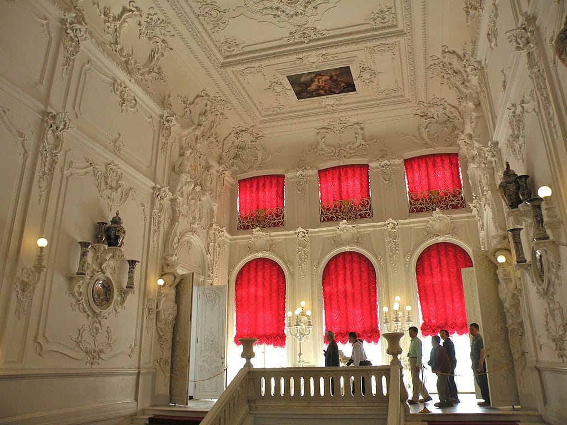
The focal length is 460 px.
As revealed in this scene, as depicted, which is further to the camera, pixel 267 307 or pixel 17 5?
pixel 267 307

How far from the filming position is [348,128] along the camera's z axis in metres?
13.9

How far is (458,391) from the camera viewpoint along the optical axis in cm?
1133

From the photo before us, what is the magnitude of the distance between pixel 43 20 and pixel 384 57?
720cm

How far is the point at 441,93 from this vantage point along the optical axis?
12.2 metres

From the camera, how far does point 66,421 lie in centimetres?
699

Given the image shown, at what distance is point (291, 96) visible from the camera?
41.3 ft

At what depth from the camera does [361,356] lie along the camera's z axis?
962cm

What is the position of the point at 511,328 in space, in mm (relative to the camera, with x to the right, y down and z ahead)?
(3956, 2022, 8060)

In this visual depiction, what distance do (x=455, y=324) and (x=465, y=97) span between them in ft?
18.1

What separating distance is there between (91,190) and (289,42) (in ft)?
18.0

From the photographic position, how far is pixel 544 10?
5.10 m

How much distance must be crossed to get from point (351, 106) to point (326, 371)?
8.19 metres

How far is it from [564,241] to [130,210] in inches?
293

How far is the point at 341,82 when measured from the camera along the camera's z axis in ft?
39.6

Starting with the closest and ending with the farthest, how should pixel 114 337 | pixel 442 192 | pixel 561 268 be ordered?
pixel 561 268, pixel 114 337, pixel 442 192

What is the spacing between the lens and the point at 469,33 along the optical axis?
30.9ft

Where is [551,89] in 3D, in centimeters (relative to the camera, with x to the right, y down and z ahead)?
(288, -133, 498)

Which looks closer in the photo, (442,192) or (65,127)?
(65,127)

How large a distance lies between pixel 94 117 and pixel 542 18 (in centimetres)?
721

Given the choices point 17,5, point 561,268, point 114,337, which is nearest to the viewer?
point 561,268

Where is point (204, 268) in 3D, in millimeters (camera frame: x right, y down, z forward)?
(-2098, 1489, 12259)

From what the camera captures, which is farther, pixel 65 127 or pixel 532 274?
pixel 65 127
